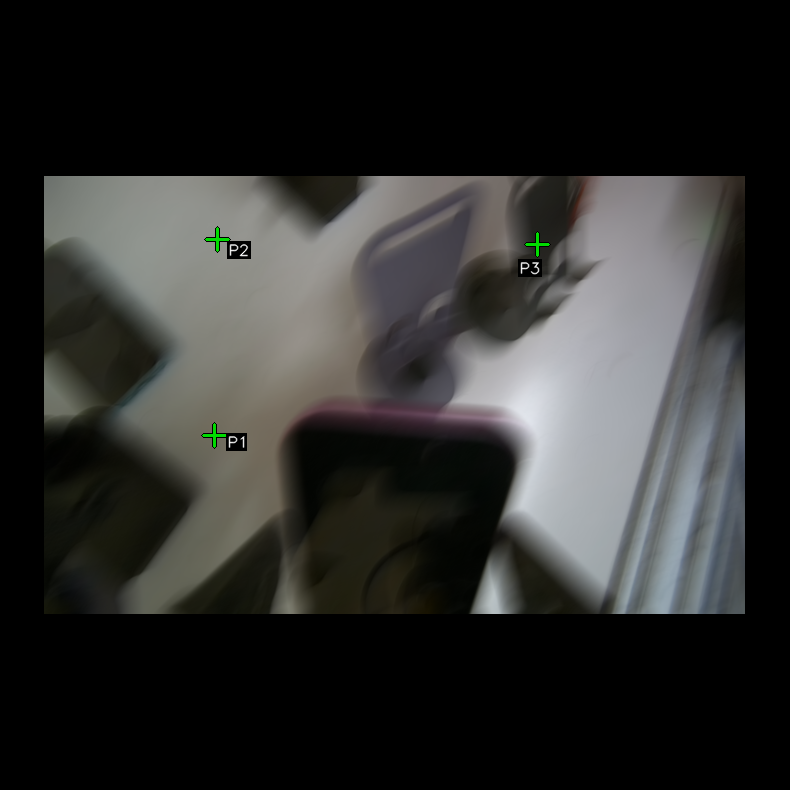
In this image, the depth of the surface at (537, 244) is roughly six inches.
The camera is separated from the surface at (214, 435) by eight inches.
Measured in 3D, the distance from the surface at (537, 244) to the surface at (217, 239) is eleven inches.
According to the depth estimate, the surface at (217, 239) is nine inches from the camera.
